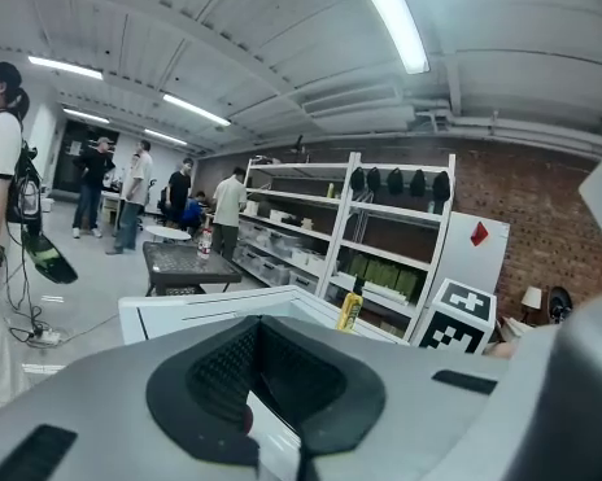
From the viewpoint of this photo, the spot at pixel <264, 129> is 368.1 centimetres away.
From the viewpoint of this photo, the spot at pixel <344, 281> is 209.9 centimetres away.
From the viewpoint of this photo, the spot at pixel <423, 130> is 202.7 centimetres away.
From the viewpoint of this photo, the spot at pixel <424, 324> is 155.3 centimetres away.
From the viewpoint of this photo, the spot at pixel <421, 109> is 182.2 centimetres away.
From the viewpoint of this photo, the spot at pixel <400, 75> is 160.4 centimetres away.
